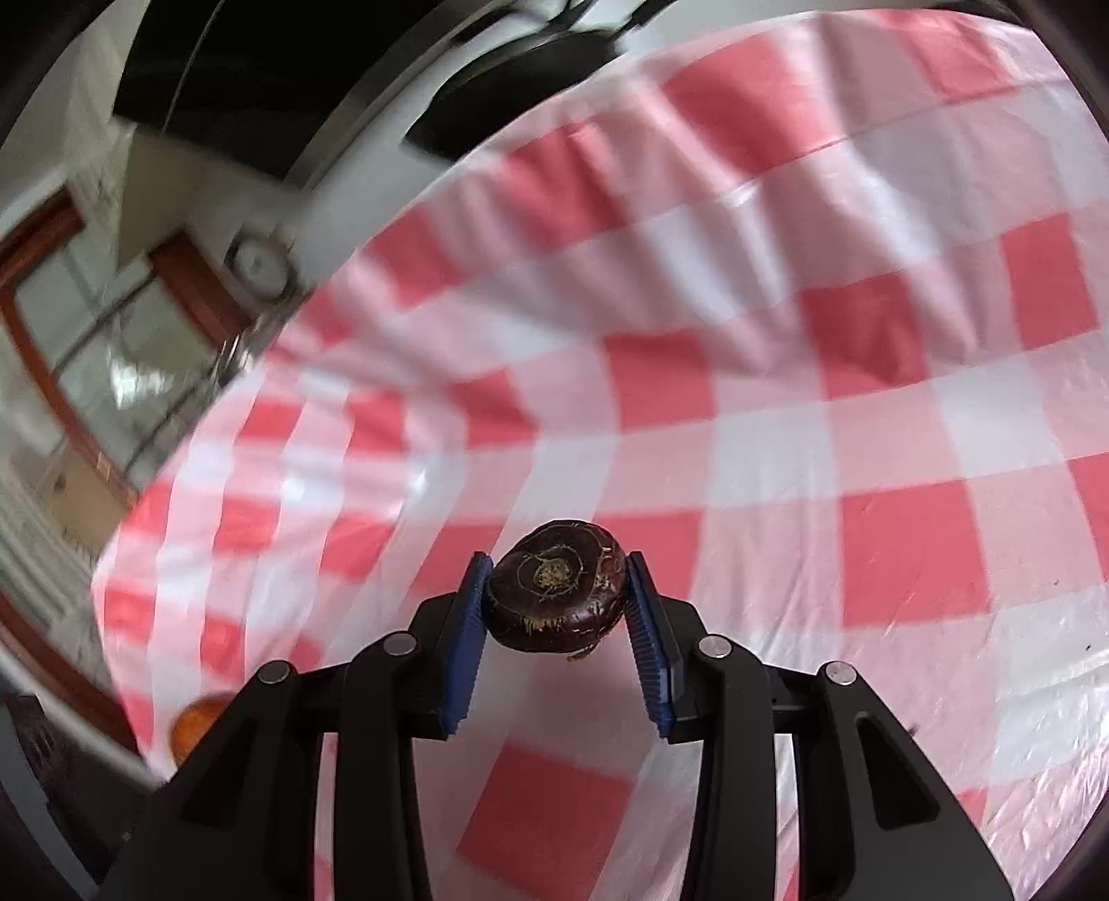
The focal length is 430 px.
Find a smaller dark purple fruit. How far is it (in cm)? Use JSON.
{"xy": [556, 592], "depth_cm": 10.4}
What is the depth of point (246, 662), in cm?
25.6
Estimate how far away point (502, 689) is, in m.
0.16
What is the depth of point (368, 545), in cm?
30.5
